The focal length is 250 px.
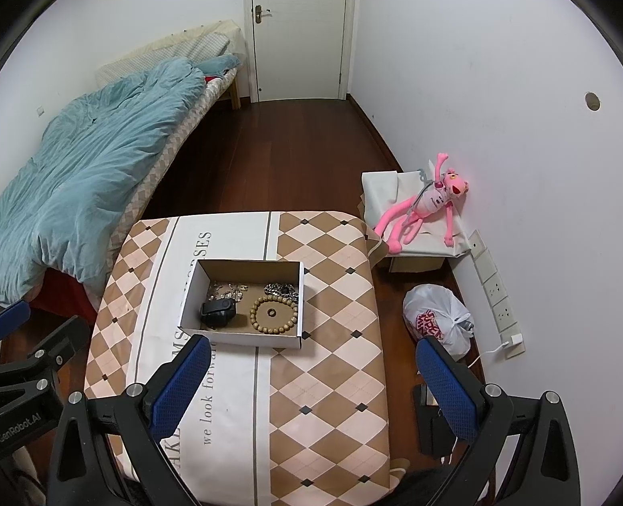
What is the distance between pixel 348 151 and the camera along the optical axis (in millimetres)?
1511

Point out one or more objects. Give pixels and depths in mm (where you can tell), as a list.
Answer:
- shallow white cardboard box [239,337]: 321 mm
- tangled silver chain [281,291]
- wooden bead bracelet [274,314]

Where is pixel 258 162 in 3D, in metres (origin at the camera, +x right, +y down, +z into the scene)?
(-0.323, -0.550, 1.409)

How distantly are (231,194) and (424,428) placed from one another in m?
1.346

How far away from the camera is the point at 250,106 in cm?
201.4

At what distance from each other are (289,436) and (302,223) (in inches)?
15.76

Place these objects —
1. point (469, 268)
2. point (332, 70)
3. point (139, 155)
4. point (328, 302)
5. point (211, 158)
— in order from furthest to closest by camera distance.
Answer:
point (332, 70), point (211, 158), point (469, 268), point (139, 155), point (328, 302)

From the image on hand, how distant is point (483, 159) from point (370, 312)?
656 mm

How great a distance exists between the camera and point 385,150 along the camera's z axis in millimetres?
1446

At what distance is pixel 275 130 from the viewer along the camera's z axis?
1675 mm

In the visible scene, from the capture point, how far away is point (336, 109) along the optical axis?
198.2 centimetres

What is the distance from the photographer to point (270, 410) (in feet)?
1.004

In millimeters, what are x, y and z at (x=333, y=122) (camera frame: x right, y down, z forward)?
(172, -1053, 1784)

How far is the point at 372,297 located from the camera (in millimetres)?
422

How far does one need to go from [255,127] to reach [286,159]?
561 mm

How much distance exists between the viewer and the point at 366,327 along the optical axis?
1.270 feet

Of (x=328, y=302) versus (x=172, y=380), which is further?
(x=328, y=302)

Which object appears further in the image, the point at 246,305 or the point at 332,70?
the point at 332,70
